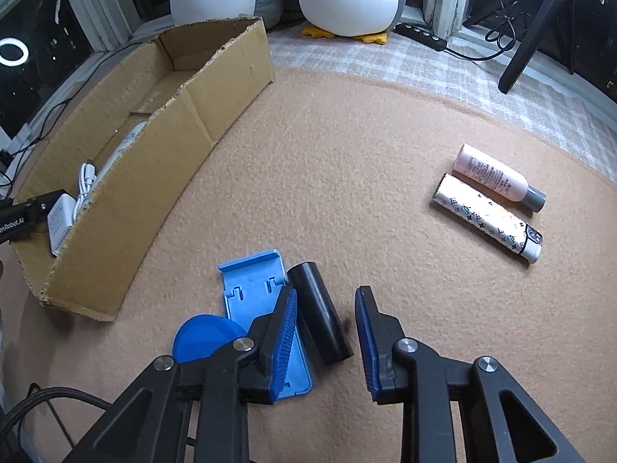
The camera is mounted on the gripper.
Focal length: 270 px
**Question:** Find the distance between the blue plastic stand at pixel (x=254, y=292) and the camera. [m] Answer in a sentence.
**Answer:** Along the camera's viewing axis, the blue plastic stand at pixel (x=254, y=292) is 0.136 m out.

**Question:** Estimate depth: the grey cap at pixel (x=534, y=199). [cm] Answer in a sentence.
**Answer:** The camera sees the grey cap at pixel (x=534, y=199) at a depth of 13.9 cm.

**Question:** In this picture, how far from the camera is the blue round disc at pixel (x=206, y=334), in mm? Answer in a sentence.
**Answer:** The blue round disc at pixel (x=206, y=334) is at a depth of 116 mm.

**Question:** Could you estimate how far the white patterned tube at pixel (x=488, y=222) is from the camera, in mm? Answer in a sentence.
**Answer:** The camera is separated from the white patterned tube at pixel (x=488, y=222) by 139 mm.

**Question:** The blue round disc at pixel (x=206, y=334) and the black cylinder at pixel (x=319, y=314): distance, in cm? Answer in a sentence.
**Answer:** The distance from the blue round disc at pixel (x=206, y=334) to the black cylinder at pixel (x=319, y=314) is 5.8 cm.

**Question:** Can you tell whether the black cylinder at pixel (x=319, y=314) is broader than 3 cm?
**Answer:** no

